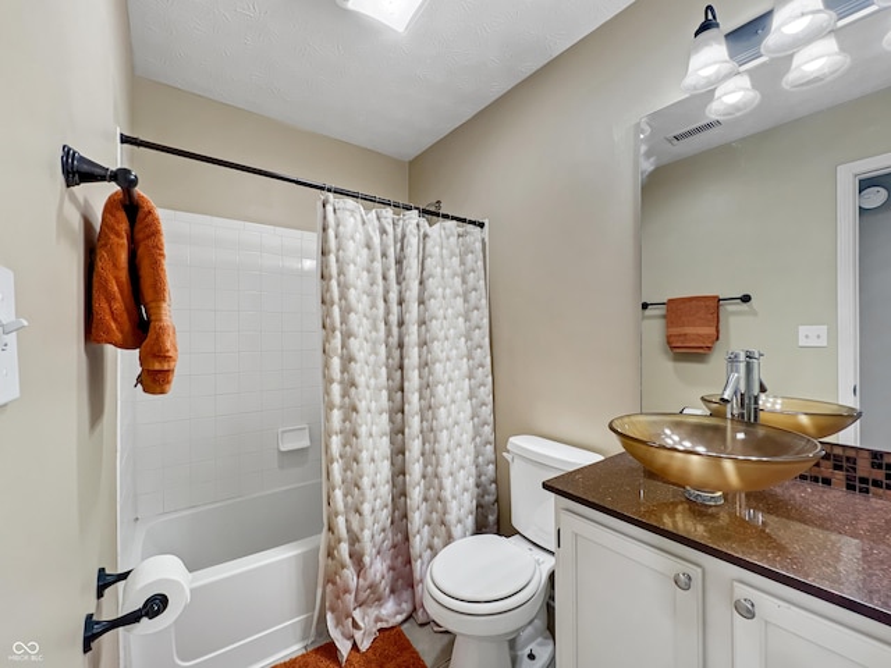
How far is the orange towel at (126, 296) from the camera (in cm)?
72.2
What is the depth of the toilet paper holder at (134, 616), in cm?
71.7
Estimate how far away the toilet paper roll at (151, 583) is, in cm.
79.9
